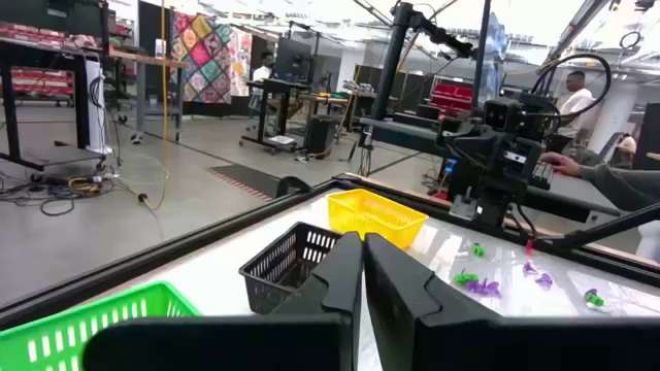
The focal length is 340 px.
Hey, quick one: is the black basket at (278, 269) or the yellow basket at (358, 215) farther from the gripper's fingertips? the yellow basket
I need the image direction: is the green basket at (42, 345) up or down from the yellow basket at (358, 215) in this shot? down
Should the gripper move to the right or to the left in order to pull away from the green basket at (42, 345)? right
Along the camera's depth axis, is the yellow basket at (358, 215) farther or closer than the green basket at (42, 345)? farther
